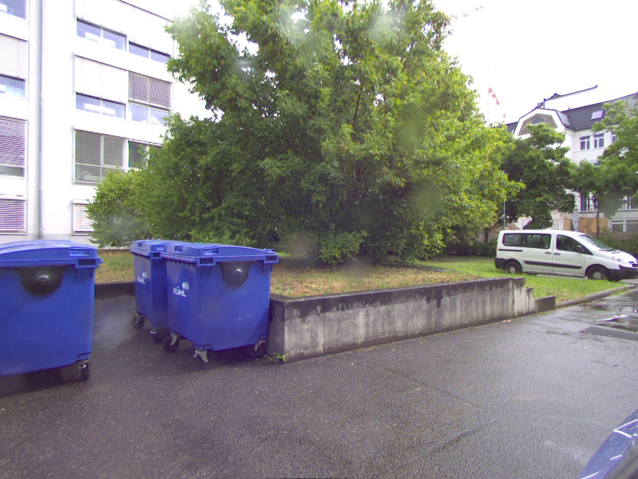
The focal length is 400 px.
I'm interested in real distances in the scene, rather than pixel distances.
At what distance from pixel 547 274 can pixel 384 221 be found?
341 inches

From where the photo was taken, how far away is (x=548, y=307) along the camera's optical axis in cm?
879

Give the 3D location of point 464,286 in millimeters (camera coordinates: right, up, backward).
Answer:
(2454, -757, -6758)

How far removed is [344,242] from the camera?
833 cm

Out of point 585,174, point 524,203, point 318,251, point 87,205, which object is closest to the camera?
point 318,251

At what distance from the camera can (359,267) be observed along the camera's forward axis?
910 cm

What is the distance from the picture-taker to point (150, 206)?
363 inches

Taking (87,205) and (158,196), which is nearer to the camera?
(158,196)

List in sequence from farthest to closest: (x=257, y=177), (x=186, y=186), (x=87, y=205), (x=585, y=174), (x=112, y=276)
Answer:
(x=585, y=174)
(x=87, y=205)
(x=257, y=177)
(x=186, y=186)
(x=112, y=276)

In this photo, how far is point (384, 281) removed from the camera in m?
6.06

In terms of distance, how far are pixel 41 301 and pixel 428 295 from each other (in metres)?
4.95

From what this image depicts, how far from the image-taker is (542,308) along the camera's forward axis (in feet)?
28.4

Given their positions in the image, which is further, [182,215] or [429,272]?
[182,215]

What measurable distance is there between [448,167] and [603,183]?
79.9 feet

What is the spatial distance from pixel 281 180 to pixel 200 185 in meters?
2.03

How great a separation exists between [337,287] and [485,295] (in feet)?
10.5

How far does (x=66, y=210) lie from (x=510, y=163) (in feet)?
101

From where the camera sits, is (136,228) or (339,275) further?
(136,228)

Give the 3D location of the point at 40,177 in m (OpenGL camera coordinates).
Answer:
(-11.34, 2.42, -15.78)

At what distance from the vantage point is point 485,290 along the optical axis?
720cm

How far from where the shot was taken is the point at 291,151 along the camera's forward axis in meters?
8.98

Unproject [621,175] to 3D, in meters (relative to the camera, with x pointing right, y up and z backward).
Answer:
(21.18, 4.31, -28.25)

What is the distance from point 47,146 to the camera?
52.6 feet
